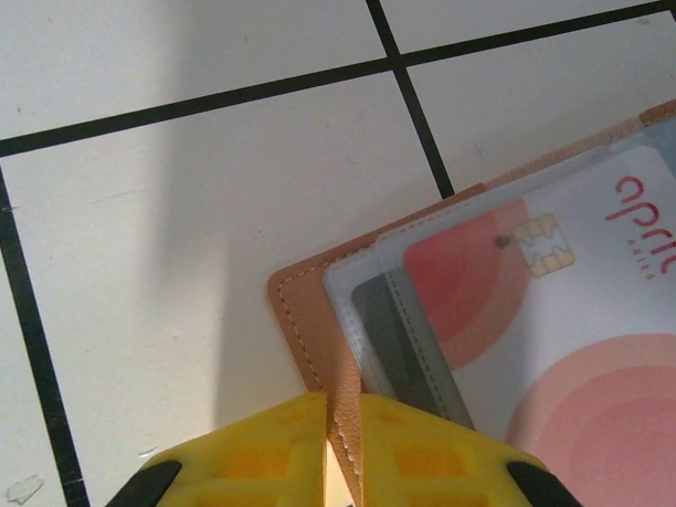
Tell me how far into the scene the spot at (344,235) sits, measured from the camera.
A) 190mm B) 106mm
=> B
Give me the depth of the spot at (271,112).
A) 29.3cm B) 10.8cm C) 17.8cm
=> B
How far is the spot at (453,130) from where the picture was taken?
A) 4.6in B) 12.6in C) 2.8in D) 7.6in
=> A
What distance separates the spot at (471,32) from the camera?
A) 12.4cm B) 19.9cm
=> A
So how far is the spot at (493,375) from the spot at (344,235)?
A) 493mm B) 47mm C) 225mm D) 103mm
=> B
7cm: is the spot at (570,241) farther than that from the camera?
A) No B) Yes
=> B
